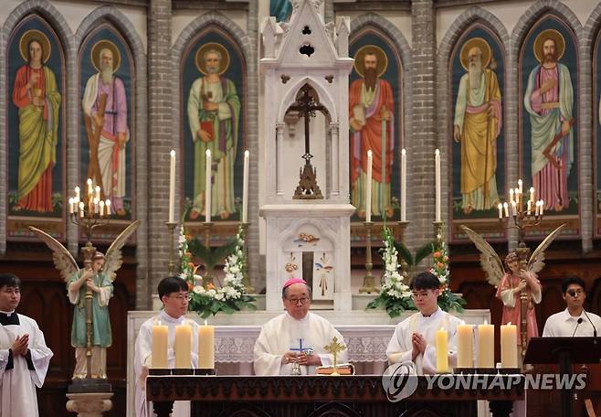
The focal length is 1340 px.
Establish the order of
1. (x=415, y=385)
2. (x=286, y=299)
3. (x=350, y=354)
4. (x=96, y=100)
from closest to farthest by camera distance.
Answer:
(x=415, y=385) → (x=286, y=299) → (x=350, y=354) → (x=96, y=100)

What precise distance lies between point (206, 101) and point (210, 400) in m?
12.2

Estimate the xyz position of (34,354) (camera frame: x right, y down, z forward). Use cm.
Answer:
(-195, 107, 979)

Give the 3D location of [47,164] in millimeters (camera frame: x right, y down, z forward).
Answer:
(-3470, -609, 18359)

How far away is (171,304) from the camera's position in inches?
367

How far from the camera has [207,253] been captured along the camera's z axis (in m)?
12.7

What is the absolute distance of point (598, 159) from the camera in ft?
59.9

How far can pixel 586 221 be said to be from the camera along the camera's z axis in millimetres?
18078

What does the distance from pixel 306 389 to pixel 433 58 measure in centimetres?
1240

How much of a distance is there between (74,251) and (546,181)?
21.6ft

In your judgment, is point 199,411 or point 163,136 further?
point 163,136

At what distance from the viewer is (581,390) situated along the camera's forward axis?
35.9 feet

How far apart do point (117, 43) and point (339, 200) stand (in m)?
8.00

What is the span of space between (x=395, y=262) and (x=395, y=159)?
290 inches

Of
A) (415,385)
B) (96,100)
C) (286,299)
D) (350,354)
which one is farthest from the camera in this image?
(96,100)

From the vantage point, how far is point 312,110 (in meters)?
12.5

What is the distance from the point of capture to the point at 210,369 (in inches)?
302

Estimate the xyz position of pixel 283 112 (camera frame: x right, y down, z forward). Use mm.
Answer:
(-155, -873, 12219)

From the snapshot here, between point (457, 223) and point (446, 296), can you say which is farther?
point (457, 223)

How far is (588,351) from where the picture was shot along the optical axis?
28.0 ft

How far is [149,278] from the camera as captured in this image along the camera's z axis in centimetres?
1883

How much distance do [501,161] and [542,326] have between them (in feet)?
8.11
